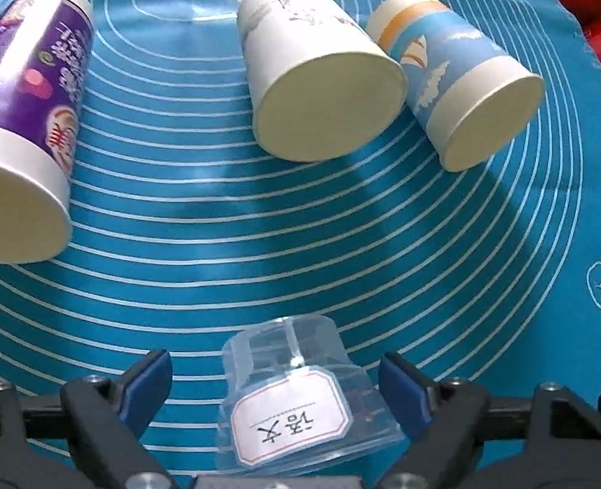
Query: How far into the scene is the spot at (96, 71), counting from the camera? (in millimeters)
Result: 209 mm
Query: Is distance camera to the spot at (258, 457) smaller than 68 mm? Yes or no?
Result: no
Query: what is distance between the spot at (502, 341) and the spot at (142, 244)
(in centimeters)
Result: 17.6 cm
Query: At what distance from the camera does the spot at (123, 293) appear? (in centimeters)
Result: 17.3 cm
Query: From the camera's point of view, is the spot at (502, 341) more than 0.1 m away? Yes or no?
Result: yes
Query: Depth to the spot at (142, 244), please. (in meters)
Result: 0.182 m
